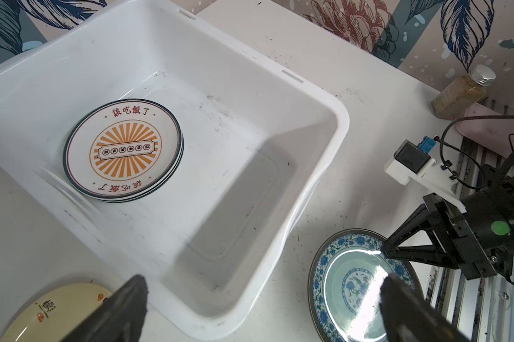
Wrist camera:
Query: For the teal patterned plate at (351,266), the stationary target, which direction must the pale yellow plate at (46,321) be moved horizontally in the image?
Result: right
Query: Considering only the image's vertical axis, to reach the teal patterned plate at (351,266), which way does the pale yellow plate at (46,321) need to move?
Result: up
